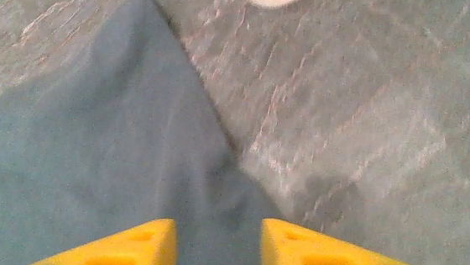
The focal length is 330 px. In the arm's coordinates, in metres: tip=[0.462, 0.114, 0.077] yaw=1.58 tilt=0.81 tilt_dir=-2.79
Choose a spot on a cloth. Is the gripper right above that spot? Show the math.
Cloth: pixel (103, 146)
Where the gripper would land: (262, 225)
Gap right in the image ≈ -0.087 m
Gap up in the image ≈ 0.040 m
Image right, in the arm's axes = (cos(yaw), sin(yaw)) = (cos(1.58), sin(1.58)) = (-0.009, 1.000)
Image up, in the arm's axes = (-sin(yaw), cos(yaw)) = (-1.000, -0.009)
Move = gap right × image right + gap up × image up = -0.087 × (-0.009, 1.000) + 0.040 × (-1.000, -0.009) = (-0.039, -0.087) m
Target = tip + move = (0.462, 0.114) + (-0.039, -0.087) = (0.423, 0.027) m
Distance to move = √((-0.039)² + (-0.087)²) = 0.095 m
Lined up (within 0.02 m)? 0.095 ≥ 0.02, so no
